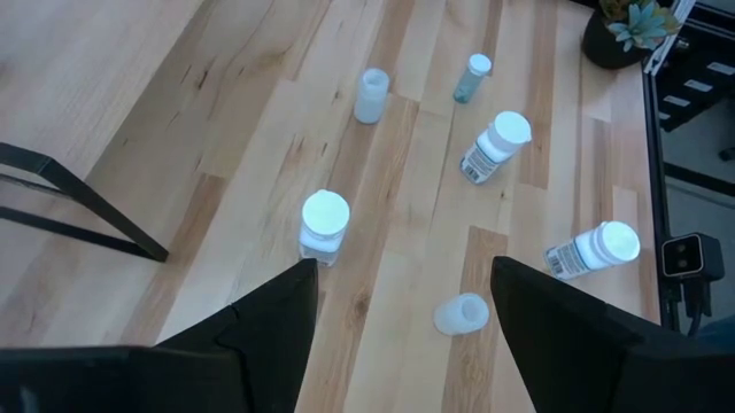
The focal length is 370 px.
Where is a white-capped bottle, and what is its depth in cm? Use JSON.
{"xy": [373, 85], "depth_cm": 39.6}
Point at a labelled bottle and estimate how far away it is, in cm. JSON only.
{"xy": [498, 142], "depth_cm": 37.3}
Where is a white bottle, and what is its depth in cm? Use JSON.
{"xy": [605, 247], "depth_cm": 33.8}
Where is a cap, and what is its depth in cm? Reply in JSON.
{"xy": [478, 64], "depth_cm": 43.0}
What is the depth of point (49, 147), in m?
0.23
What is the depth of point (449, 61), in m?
0.51
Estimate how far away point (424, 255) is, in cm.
39.5
